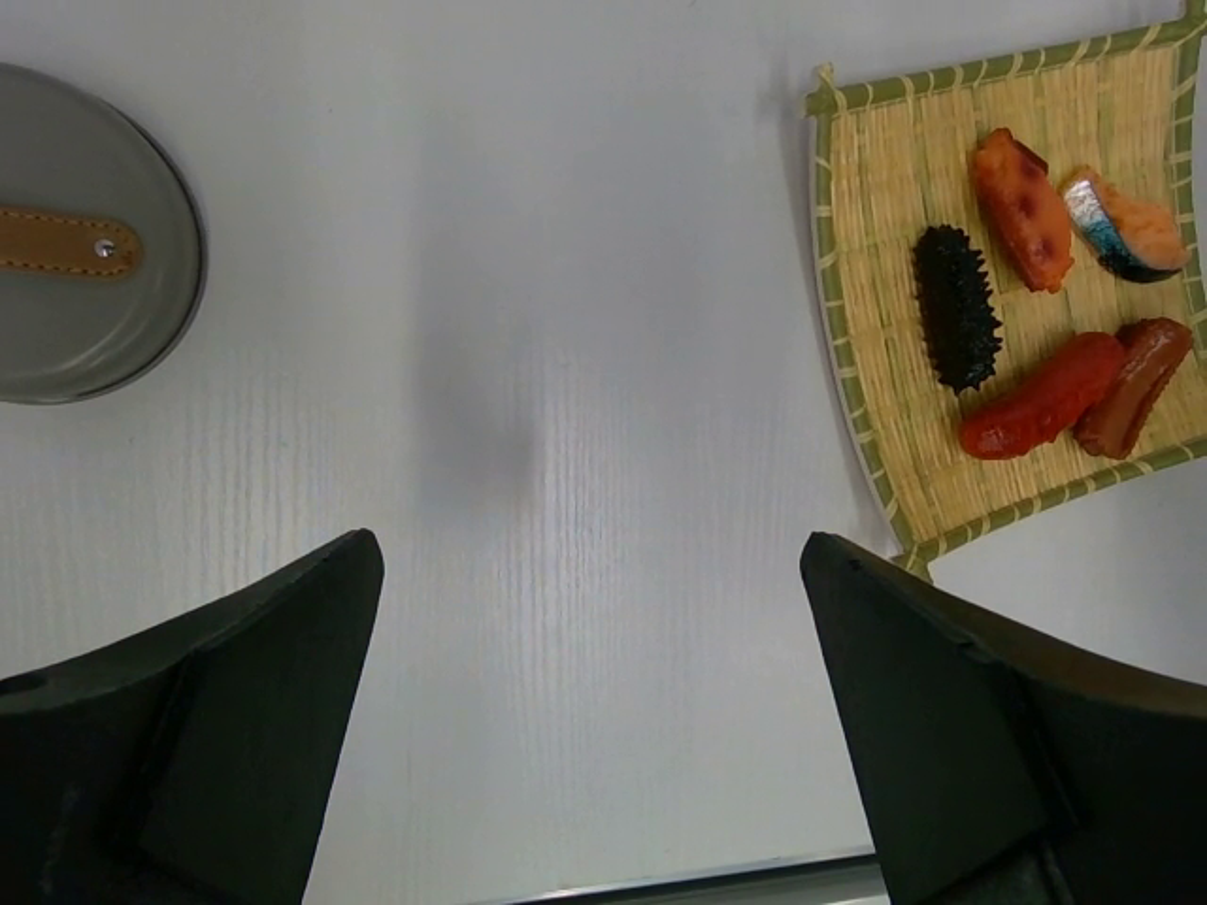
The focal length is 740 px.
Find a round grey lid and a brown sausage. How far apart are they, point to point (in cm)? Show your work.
Round grey lid: at (78, 321), depth ≈ 23.7 cm
Brown sausage: at (1132, 385), depth ≈ 34.8 cm
Gap across the image ≈ 42.4 cm
Depth gap = 34.8 − 23.7 = 11.1 cm
Total distance = √(gap across the image² + depth gap²) = √(42.4² + 11.1²) = 43.8 cm
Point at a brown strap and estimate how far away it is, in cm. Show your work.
Pixel: (55, 238)
Opposite edges: (67, 274), (72, 215)
Span in the image = √((72 − 67)² + (274 − 215)²) = 59 px
True span ≈ 1.8 cm
Distance = focal length × true span ÷ span in the image = 740 × 1.8 ÷ 59 = 22.6 cm
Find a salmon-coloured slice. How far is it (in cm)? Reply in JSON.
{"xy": [1123, 227], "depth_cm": 34.6}
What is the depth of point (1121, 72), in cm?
34.2
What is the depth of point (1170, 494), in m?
0.389
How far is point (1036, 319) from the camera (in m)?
0.353
